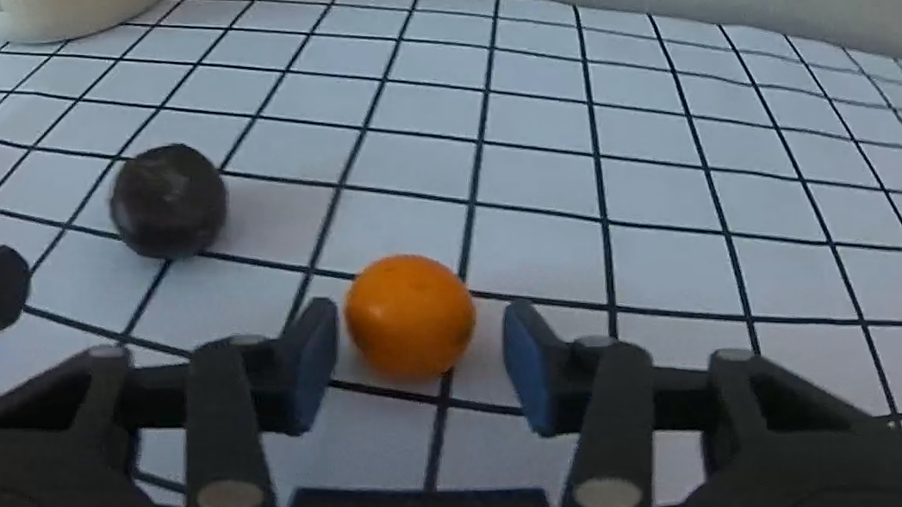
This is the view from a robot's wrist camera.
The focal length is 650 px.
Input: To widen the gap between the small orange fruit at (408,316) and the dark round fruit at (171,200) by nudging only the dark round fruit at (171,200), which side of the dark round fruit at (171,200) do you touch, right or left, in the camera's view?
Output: right
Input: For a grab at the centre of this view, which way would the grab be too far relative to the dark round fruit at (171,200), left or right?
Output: right
